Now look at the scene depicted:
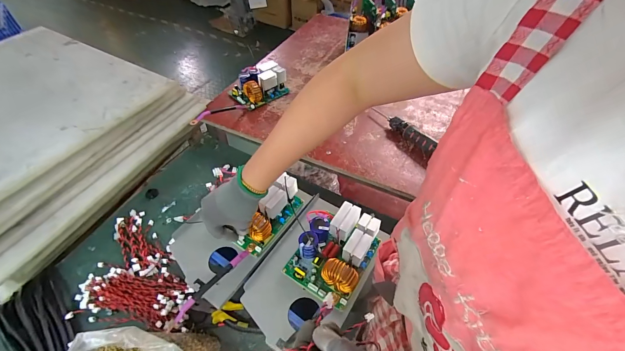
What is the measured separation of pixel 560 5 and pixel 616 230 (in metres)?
0.129

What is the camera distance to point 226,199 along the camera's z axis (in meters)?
0.435

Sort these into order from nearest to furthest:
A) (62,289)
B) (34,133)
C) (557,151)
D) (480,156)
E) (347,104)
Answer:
(557,151), (480,156), (347,104), (62,289), (34,133)

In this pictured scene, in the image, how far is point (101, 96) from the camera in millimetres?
730

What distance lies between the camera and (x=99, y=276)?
0.589 meters

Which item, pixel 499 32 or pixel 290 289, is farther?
pixel 290 289

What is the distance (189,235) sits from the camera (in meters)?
0.575

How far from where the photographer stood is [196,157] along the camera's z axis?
31.49 inches

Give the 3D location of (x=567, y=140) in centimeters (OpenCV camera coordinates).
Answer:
(14.3, -2.0, 16.8)

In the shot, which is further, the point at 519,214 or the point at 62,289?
the point at 62,289

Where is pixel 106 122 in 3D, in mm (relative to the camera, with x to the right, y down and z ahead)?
(-462, -120, 673)

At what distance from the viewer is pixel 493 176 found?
0.654 ft

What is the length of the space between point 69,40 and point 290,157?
2.947 ft

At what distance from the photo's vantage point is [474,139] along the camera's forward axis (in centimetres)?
21.8

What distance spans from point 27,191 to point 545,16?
0.822 m

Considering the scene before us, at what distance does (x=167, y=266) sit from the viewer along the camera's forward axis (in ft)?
2.034

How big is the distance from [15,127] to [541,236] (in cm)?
94.8

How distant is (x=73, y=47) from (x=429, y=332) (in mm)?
1110

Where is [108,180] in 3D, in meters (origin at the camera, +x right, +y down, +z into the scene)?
(-0.464, 0.011, 0.681)

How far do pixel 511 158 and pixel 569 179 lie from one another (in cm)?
3.1

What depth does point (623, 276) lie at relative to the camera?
0.492 ft

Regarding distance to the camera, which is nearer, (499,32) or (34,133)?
(499,32)

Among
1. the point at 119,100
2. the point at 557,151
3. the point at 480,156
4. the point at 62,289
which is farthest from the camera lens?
the point at 119,100
